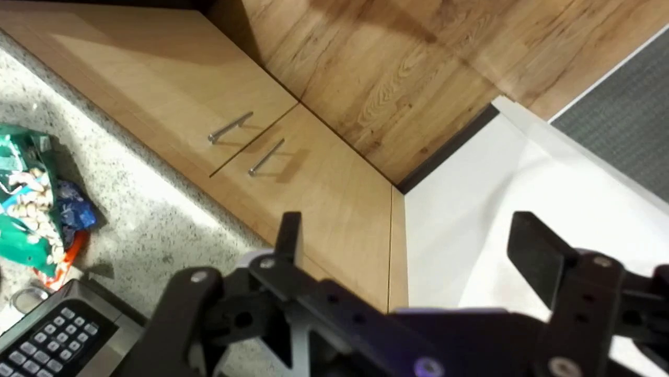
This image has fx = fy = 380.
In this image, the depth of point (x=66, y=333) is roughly 50.7 cm.
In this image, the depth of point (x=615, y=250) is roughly 49.6 cm.
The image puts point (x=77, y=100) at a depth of 49.7 cm.
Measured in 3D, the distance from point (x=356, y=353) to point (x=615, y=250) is 55.2 cm.
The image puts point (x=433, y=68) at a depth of 122.9 cm.
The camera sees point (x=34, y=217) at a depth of 50.1 cm.
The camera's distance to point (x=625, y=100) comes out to 118.6 cm.
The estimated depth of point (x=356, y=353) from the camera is 7.7 cm.
